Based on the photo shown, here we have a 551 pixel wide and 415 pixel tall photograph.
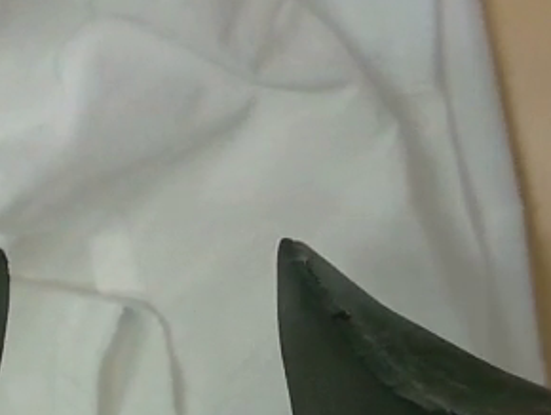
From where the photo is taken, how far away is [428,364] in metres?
0.090

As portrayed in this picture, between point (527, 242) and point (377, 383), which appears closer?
point (377, 383)

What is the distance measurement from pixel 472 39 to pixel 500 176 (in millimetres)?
40

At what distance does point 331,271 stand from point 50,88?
0.406ft

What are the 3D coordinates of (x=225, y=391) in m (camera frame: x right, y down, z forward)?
(-0.019, 0.065, 0.272)

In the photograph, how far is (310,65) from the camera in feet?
0.776

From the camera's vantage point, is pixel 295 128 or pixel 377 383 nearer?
pixel 377 383

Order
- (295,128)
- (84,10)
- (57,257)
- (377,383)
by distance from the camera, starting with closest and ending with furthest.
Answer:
(377,383) < (84,10) < (295,128) < (57,257)

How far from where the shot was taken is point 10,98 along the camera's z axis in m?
0.216

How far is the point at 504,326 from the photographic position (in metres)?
0.224

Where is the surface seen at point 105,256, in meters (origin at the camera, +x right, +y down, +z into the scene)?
(-0.067, 0.019, 0.291)

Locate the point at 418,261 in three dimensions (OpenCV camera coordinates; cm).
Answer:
(4.2, 1.6, 23.2)

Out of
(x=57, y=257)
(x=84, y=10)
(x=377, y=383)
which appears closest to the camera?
(x=377, y=383)

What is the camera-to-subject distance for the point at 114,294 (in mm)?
290

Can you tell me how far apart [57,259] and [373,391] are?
0.234 m

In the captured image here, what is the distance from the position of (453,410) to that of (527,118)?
17.2 centimetres

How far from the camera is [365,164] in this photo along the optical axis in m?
0.241

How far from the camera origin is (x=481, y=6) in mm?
233

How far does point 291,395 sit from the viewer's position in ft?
0.449

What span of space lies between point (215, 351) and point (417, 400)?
204mm

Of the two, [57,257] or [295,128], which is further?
[57,257]

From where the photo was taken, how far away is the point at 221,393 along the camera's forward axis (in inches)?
10.76

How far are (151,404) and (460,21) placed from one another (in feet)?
0.573
